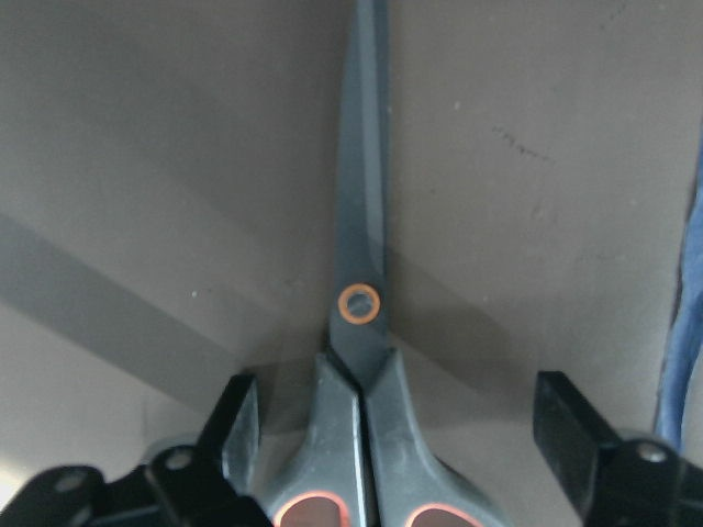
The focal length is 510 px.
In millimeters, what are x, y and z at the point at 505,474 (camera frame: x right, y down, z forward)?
(44, 64, 155)

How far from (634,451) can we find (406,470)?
2.37 inches

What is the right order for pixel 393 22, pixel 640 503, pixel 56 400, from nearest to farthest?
pixel 640 503 < pixel 393 22 < pixel 56 400

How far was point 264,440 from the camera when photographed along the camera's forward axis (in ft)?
0.49

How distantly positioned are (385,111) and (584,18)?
2.10 inches

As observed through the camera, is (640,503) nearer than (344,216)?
Yes

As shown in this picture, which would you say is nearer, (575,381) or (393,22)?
(393,22)

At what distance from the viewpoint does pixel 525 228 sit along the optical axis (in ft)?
0.45

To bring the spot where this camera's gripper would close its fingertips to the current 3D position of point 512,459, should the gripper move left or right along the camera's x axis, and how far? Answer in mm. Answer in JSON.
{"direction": "right", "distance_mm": 34}

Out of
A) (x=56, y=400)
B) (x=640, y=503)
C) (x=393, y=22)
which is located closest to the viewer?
(x=640, y=503)

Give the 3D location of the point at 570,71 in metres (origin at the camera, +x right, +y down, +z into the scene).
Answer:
(0.052, -0.047, 0.127)

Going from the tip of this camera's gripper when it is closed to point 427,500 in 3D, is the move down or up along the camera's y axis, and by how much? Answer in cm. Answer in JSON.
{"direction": "down", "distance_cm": 2.8}

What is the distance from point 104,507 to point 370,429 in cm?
6.7

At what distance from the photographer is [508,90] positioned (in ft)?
0.42

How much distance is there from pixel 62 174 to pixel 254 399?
0.248 ft

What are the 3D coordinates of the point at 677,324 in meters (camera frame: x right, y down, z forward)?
(0.090, 0.018, 0.145)

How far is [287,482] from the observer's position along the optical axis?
0.14 metres

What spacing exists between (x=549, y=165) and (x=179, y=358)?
0.11 metres

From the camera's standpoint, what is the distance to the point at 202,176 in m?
0.13

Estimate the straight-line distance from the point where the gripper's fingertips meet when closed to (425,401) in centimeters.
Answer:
1.3

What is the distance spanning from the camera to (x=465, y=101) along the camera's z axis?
0.419ft

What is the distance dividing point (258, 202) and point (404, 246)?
0.04 m

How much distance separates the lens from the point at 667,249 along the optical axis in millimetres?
140

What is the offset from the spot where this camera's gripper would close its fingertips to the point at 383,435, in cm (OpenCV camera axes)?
(-0.5, 0.8, -2.1)

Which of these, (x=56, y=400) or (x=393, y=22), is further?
(x=56, y=400)

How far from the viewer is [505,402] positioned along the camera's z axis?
0.15 metres

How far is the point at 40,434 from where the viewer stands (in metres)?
0.15
